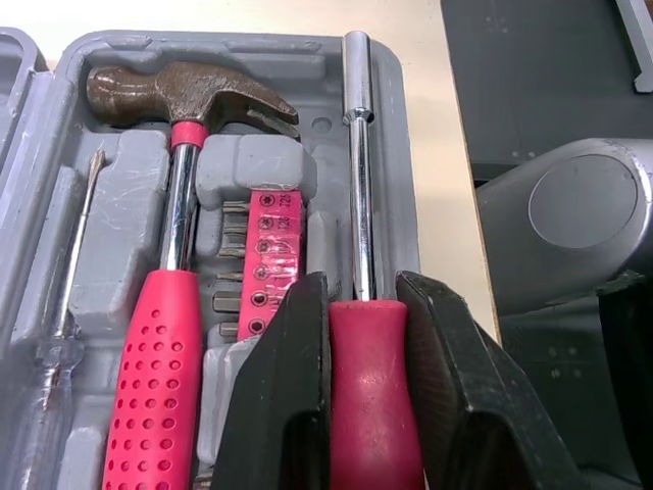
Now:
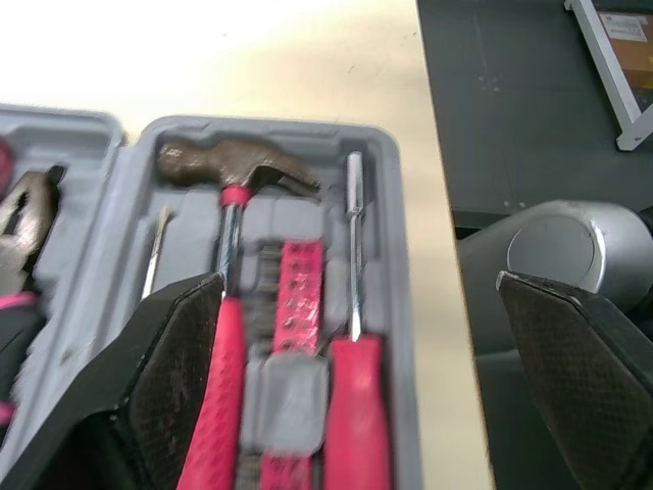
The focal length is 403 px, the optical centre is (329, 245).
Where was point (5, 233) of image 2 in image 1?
out of view
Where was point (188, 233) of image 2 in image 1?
[125, 183]
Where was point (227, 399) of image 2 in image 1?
[177, 401]
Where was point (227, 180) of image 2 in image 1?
[176, 112]
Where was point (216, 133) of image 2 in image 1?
[163, 51]
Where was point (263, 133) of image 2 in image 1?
[224, 50]
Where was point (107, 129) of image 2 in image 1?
[18, 50]
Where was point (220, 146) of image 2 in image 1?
[168, 69]
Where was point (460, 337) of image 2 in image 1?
[483, 307]
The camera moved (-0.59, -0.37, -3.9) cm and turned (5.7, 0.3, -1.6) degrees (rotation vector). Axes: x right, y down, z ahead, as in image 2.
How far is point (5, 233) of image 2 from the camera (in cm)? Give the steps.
Match in image 1: out of view, so can't triangulate
Estimated depth ≈ 15.9 cm
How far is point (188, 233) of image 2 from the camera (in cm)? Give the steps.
Match in image 1: (125, 183)
Lens distortion: small
With the camera's turn undone = (125, 183) rotated by (-5.7, -0.3, 1.6) degrees = (126, 218)
Parallax in x = 126 − 188 = -62 px
Pixels from centre = 126 − 329 = -203 px
Depth = (focal length × move right − pixels from centre × move ahead) / parallax = (403 × (-0.59) − (-203) × (-3.9)) / (-62) = (-237.77 − 791.7) / (-62) = -1029.47 / (-62) = 16.6 cm
